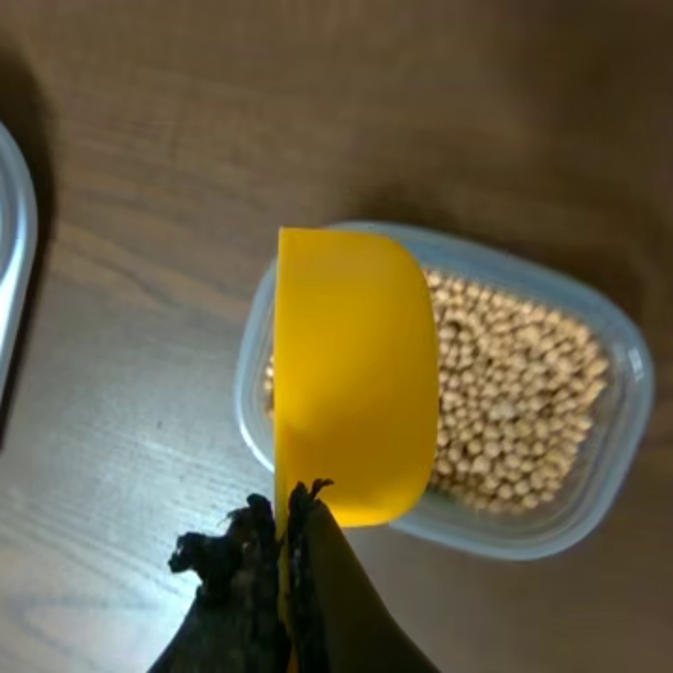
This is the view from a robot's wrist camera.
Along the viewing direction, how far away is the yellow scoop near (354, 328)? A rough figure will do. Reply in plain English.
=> The yellow scoop near (354, 328) lies at roughly 12 centimetres from the camera.
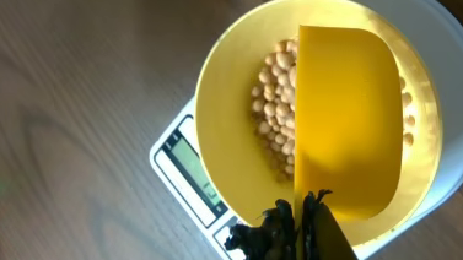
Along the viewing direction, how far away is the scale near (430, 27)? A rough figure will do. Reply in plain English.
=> The scale near (430, 27) lies at roughly 20 centimetres from the camera.
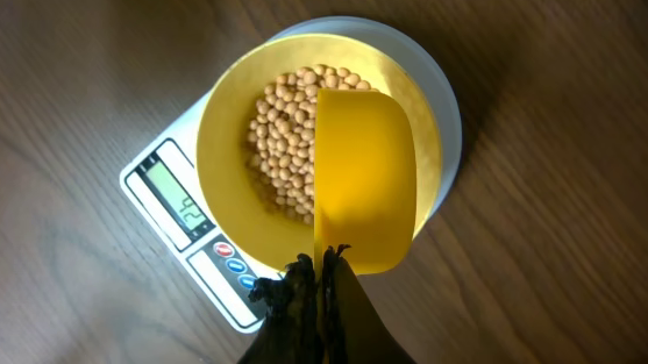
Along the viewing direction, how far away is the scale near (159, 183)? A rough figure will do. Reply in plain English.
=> The scale near (159, 183) lies at roughly 26 centimetres from the camera.
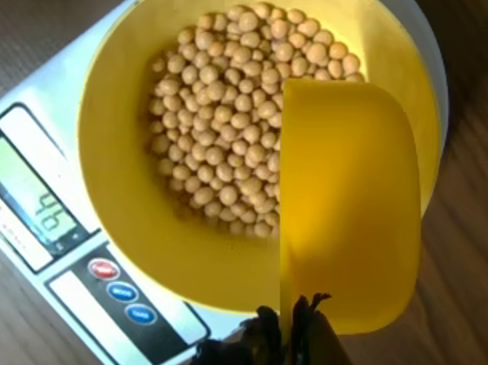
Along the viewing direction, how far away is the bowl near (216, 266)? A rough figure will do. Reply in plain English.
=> The bowl near (216, 266) lies at roughly 20 centimetres from the camera.
